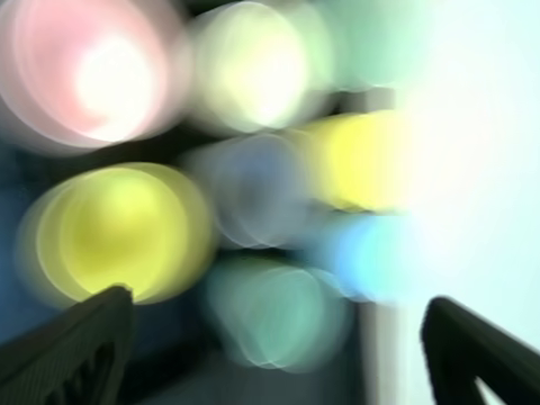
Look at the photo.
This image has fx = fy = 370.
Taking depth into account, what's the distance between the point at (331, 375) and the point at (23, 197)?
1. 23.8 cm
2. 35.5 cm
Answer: 2.
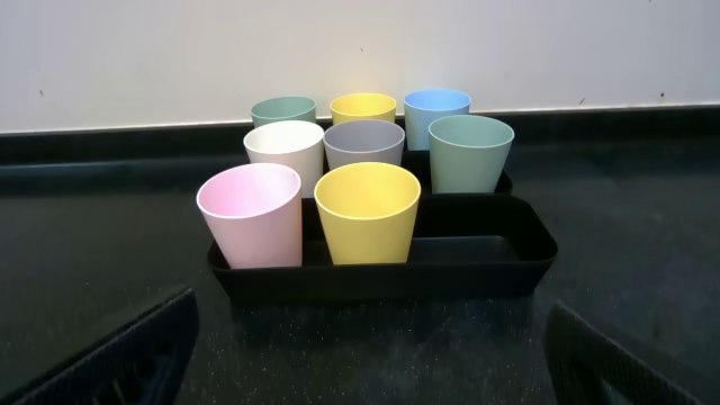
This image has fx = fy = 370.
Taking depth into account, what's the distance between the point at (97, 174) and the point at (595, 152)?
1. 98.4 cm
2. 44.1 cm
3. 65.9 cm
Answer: 3.
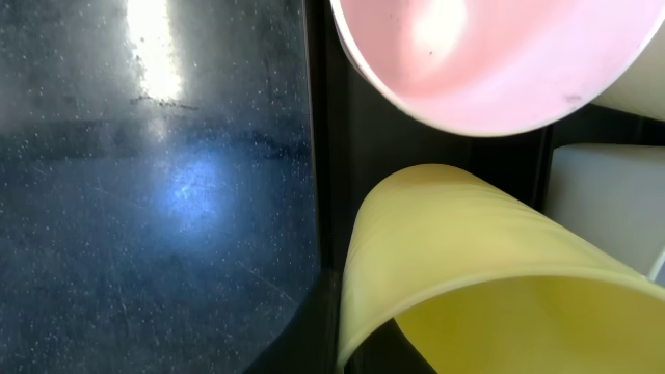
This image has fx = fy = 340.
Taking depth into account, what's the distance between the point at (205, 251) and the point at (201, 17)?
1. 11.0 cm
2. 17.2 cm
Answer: 1.
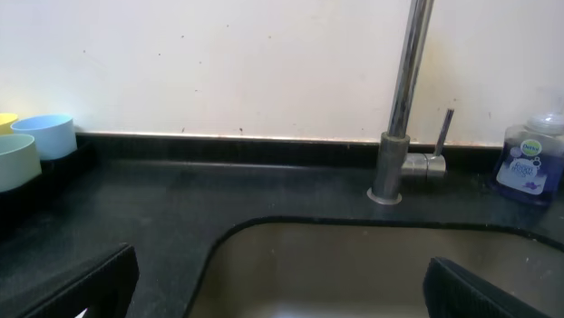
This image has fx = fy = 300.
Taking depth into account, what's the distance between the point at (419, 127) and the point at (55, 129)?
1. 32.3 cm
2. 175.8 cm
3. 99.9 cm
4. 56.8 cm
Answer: 4.
